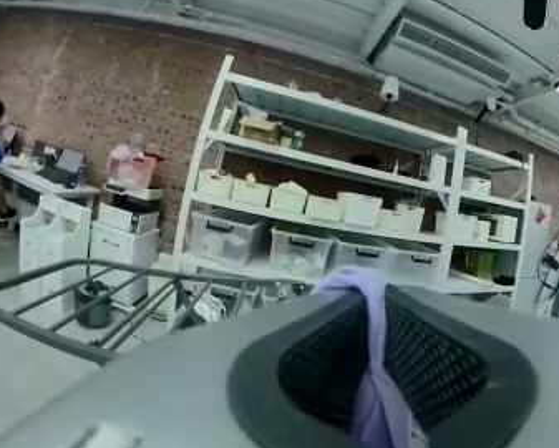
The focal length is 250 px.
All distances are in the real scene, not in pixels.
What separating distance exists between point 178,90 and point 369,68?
191.5 centimetres

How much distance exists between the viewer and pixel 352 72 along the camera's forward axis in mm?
2206

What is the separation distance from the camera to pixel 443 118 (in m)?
2.216

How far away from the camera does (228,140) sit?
169.9 cm

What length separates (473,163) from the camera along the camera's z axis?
2.123m

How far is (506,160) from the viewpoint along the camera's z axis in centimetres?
164.7

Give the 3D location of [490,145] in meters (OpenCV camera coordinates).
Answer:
(2.557, -0.888, 2.235)

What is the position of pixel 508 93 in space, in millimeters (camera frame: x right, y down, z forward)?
(2567, -1431, 1785)

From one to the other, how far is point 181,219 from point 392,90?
1.841 meters

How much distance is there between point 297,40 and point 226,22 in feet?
2.496

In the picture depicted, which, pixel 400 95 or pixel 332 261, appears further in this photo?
pixel 400 95

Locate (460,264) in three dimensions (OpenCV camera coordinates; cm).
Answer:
(197.8, 57.2, 238.8)

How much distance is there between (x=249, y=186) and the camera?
1.729 m

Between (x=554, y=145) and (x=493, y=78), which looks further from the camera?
(x=554, y=145)

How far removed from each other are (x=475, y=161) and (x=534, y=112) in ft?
5.215

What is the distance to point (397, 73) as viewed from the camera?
2.043 m

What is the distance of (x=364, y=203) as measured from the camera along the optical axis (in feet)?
5.495

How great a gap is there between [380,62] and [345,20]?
0.549m

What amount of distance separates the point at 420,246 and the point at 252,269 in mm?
1433

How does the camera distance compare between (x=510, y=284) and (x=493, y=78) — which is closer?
(x=493, y=78)

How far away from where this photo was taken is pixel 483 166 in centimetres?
212.7
